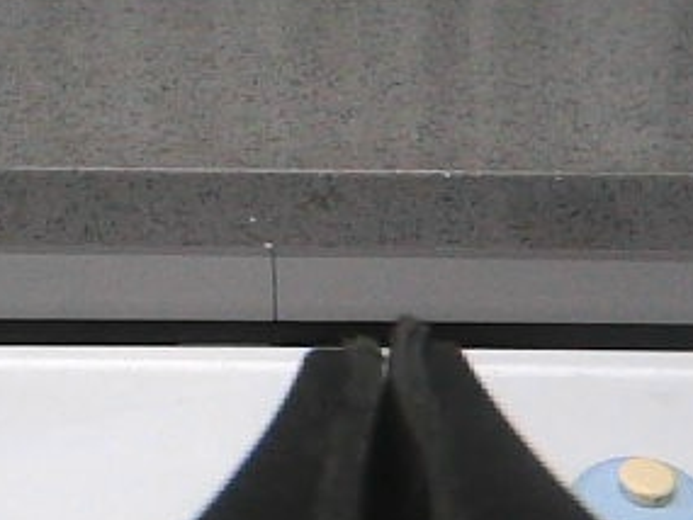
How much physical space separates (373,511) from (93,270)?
19.56 inches

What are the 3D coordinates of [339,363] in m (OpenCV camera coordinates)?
(-0.001, 0.010, 0.120)

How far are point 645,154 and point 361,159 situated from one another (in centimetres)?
12.8

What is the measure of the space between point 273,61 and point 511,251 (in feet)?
0.583

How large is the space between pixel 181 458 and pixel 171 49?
0.807 ft

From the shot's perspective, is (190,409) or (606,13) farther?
(606,13)

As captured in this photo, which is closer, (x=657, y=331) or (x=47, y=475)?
(x=47, y=475)

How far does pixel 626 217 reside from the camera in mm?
528

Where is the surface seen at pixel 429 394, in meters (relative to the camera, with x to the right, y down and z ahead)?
(0.007, 0.012, 0.108)

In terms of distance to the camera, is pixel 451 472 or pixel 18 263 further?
pixel 18 263

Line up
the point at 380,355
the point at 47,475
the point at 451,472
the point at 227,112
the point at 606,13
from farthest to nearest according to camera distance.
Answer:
the point at 606,13 > the point at 227,112 > the point at 47,475 > the point at 380,355 > the point at 451,472

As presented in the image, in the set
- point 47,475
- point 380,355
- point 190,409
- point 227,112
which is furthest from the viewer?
point 227,112

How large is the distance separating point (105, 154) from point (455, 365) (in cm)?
45.1

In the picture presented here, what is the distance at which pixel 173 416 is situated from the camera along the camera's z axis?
540 millimetres

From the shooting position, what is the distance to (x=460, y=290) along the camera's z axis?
57.0 centimetres

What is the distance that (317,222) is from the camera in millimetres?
539

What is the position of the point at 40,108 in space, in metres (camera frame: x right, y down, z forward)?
(-0.152, -0.076, 0.592)

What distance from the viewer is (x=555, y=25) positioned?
679 mm

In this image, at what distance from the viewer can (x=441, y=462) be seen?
9.3 cm

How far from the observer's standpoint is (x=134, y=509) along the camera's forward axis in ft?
1.614

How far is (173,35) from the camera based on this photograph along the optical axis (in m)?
0.676

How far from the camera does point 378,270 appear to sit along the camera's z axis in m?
0.566

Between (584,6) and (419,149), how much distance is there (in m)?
0.222
